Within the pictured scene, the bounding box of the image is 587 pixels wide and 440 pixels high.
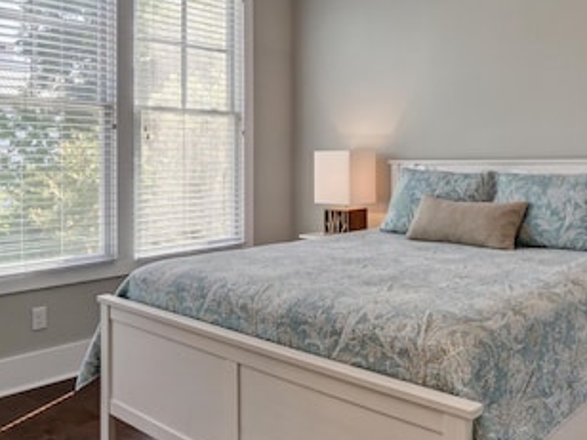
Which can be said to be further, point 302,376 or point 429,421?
point 302,376

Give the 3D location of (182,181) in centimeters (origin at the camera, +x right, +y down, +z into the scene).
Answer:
(-72, -26, 391)

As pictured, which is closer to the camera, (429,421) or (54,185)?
(429,421)

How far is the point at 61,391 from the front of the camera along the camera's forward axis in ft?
10.6

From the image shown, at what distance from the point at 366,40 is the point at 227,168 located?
132 cm

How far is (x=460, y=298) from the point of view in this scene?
1.72 m

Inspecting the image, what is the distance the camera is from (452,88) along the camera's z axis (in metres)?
3.64

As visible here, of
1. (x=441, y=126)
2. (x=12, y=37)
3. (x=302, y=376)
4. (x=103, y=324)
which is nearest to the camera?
(x=302, y=376)

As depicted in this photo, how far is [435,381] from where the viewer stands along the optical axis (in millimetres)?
1427

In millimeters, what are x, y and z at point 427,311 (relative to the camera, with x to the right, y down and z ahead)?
(355, 236, 1586)

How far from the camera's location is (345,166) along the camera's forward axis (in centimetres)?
384

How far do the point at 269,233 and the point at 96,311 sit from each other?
142 centimetres

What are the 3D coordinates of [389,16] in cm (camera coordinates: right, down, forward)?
(65, -138, 393)

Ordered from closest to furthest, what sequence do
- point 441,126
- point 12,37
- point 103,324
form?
point 103,324, point 12,37, point 441,126

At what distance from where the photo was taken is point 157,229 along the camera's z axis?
149 inches

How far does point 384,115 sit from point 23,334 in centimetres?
254

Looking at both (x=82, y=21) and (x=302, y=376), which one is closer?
(x=302, y=376)

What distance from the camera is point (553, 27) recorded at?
3.17m

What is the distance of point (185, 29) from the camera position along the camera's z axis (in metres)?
3.83

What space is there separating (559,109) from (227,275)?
7.05ft

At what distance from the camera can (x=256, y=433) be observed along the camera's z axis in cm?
186

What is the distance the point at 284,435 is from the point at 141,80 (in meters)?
2.53

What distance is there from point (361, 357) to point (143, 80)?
2.61 m
